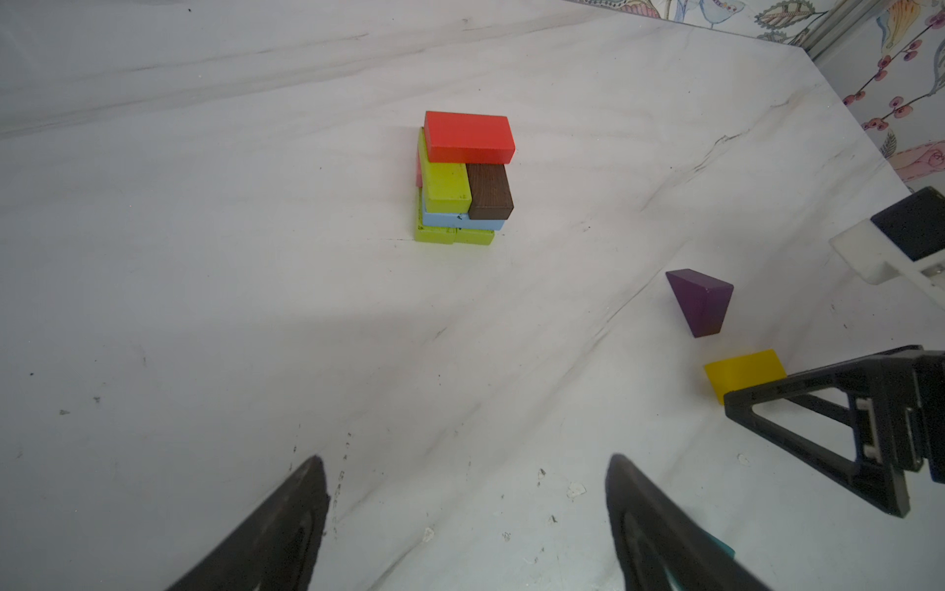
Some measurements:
The true width of the brown block at pixel <488, 192> is 2.8cm.
The light blue block at pixel <460, 219> lies at roughly 23.9cm from the camera.
The real-world distance between the red block at pixel <468, 137> and the lime green block at pixel <444, 186> is approximately 3.6cm.
